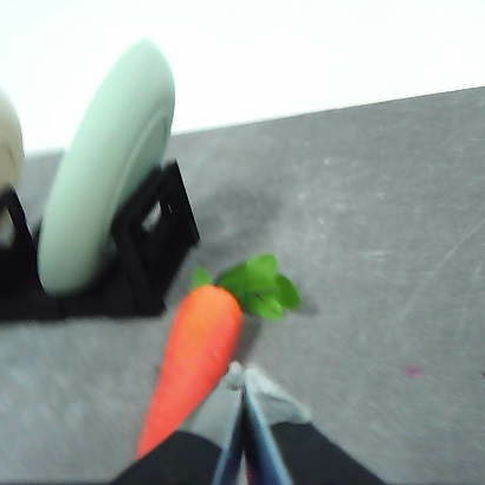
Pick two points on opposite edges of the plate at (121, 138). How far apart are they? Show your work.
Actual size ≈ 18.1 cm
Opposite edges: (46, 290), (163, 57)
Size in pixels = sqrt((163 - 46)^2 + (290 - 57)^2) = 261 px
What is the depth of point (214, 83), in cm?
75.1
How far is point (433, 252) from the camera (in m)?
0.392
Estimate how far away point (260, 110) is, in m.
0.759
